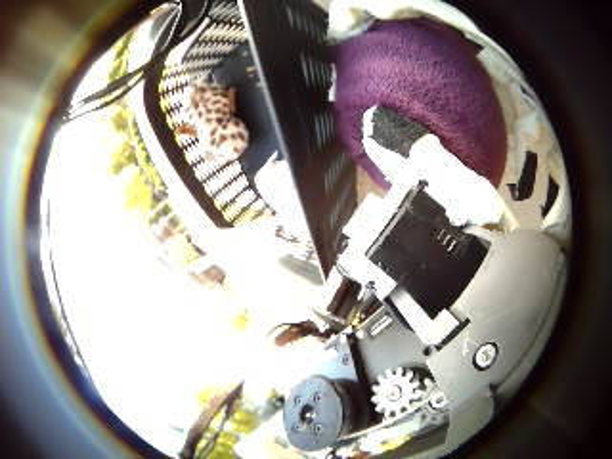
### How far does the spot at pixel x=285, y=194 lie from the point of view of this shot (cm)? Roughly is fine.
About 21 cm

### Compute the depth of the spot at pixel x=184, y=180 in camera coordinates. (in cm) Roughly is fine.
About 22 cm

### nearer the camera? the spot at pixel x=264, y=148 or the spot at pixel x=259, y=108
The spot at pixel x=259, y=108

### farther from camera: the spot at pixel x=262, y=98 or the spot at pixel x=226, y=205?
The spot at pixel x=226, y=205

### Distance of the spot at pixel x=259, y=108 relative to the spot at pixel x=291, y=268 (cm)? Roughly is fine.
About 27 cm

### depth of the spot at pixel x=291, y=268
(in cm) Roughly is fine.
About 23 cm

### What distance is there between the spot at pixel x=184, y=180 and the spot at pixel x=226, y=205 (cm)? Roughly is fine.
About 11 cm

